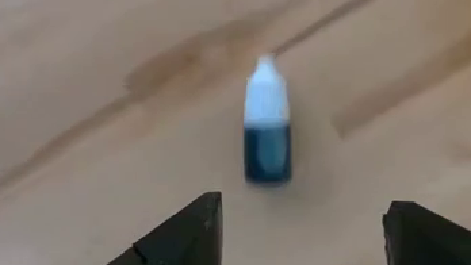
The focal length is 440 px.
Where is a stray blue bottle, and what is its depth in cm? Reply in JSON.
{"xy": [265, 139], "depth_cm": 16.5}
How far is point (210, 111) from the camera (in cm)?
17.9
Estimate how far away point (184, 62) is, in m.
0.175
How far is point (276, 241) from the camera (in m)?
0.190
